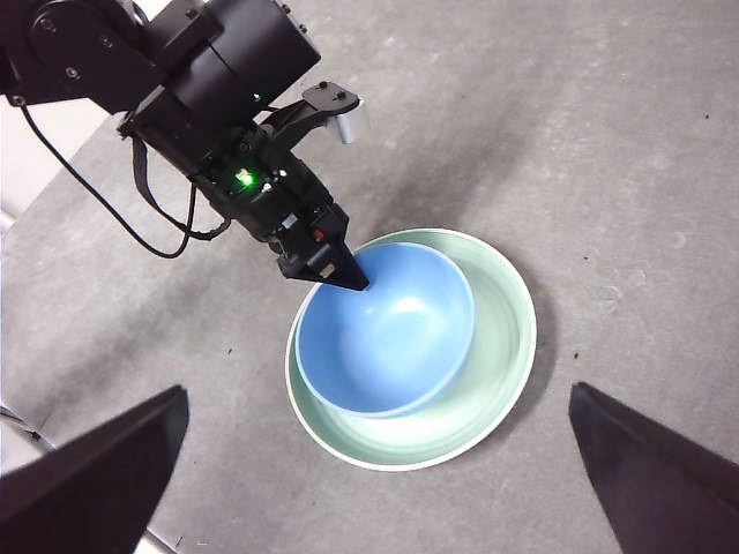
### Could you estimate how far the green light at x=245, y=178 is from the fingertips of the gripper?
22.2 centimeters

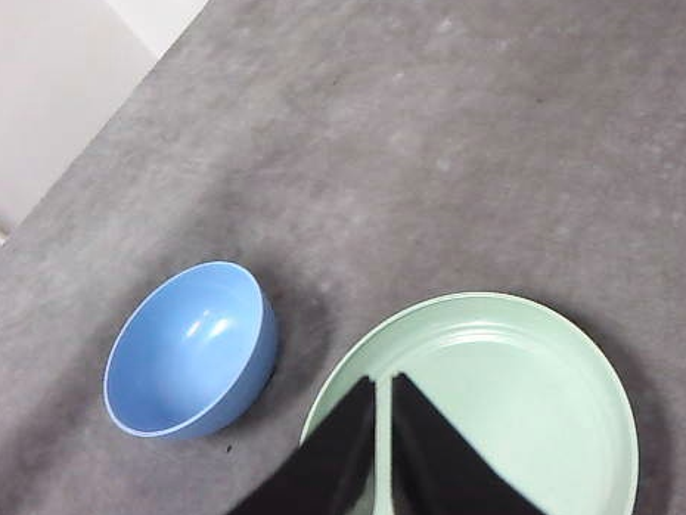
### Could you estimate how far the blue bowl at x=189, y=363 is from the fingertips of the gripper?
42.6 centimeters

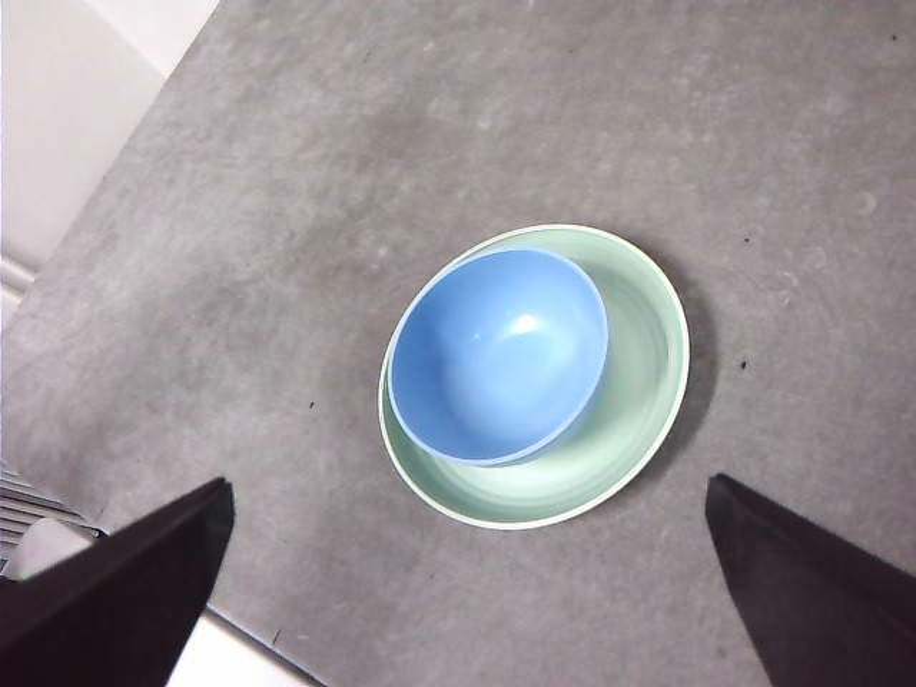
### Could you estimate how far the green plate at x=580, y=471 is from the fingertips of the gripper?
25.7 centimeters

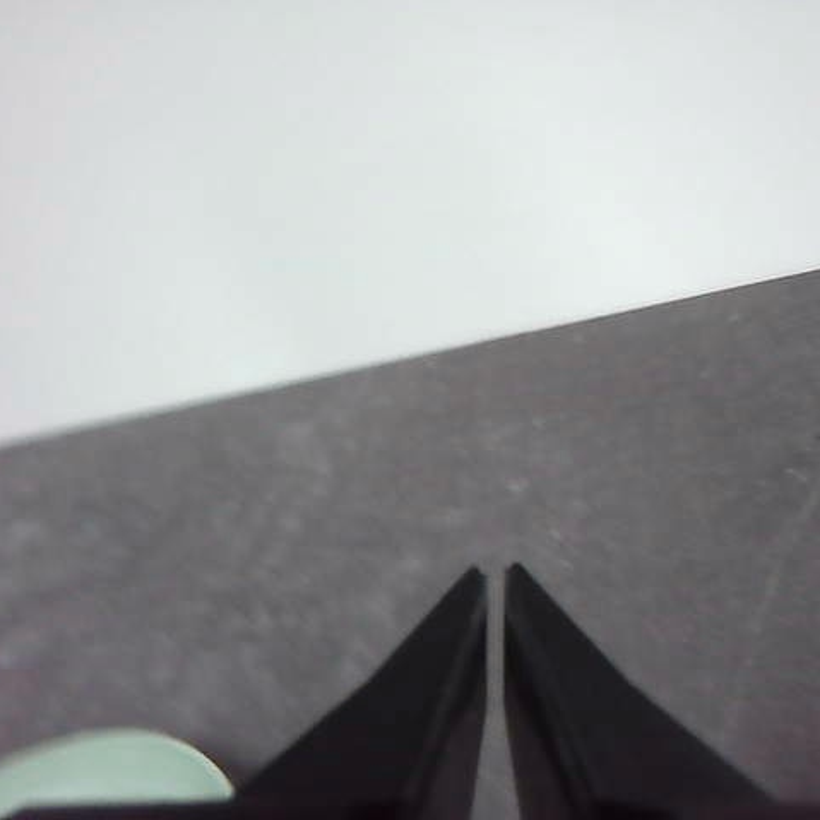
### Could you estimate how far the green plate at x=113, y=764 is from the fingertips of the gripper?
29.8 centimeters

